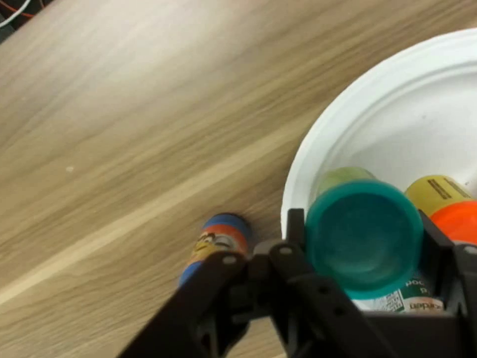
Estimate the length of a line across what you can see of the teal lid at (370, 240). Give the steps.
Real span ≈ 5.1 cm
Opposite edges: (317, 196), (412, 275)
Span in pixels = √((412 − 317)² + (275 − 196)²) = 124 px
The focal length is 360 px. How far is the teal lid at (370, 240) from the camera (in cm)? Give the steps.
Depth = focal length × real span ÷ span in pixels = 360 × 5.1 ÷ 124 = 14.8 cm
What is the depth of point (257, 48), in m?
0.199
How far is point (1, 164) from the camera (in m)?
0.234
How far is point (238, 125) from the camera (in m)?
0.217
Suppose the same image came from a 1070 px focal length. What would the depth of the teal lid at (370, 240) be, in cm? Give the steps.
Depth = focal length × real span ÷ span in pixels = 1070 × 5.1 ÷ 124 = 44.0 cm
